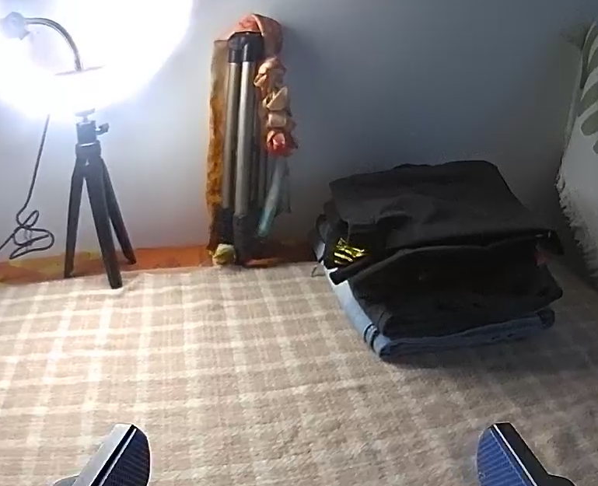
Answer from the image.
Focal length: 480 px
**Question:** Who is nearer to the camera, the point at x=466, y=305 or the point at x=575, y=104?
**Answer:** point at x=466, y=305

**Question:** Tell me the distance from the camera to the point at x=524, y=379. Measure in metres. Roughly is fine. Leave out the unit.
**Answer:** 0.43

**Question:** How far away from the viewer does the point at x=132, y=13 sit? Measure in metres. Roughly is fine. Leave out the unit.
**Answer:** 0.51

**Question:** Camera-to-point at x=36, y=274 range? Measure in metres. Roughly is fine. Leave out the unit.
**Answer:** 0.57

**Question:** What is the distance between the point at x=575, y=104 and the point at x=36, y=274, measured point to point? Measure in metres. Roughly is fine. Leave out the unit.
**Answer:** 0.88

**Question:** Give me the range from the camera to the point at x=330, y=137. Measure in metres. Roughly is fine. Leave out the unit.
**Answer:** 0.66

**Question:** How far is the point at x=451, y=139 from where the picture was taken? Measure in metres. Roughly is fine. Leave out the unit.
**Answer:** 0.70

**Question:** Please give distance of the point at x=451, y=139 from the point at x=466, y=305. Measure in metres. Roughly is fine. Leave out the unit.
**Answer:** 0.34

